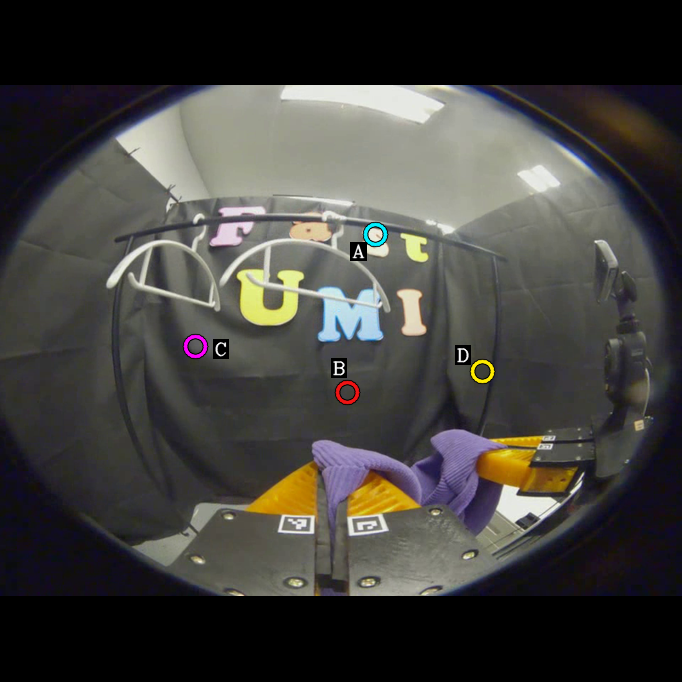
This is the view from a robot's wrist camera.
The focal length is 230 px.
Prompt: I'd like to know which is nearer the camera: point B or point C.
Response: point C

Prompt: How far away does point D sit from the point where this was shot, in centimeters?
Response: about 105.1 cm

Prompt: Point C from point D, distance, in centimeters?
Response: about 143.9 cm

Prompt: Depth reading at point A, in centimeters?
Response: about 114.2 cm

